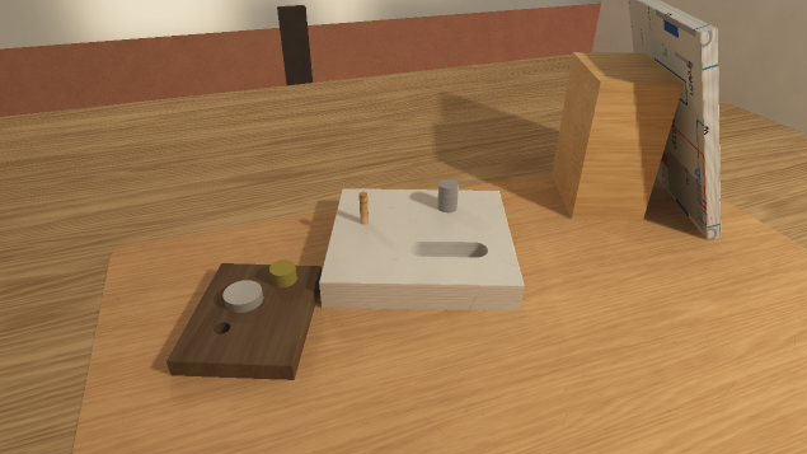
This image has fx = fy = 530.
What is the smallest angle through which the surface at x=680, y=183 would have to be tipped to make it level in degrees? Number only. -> 71
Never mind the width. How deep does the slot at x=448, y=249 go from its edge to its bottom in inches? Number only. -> 0.5
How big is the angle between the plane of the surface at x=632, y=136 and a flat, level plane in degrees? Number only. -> 90
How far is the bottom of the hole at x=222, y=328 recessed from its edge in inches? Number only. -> 0.3
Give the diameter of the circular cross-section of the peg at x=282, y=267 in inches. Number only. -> 0.7
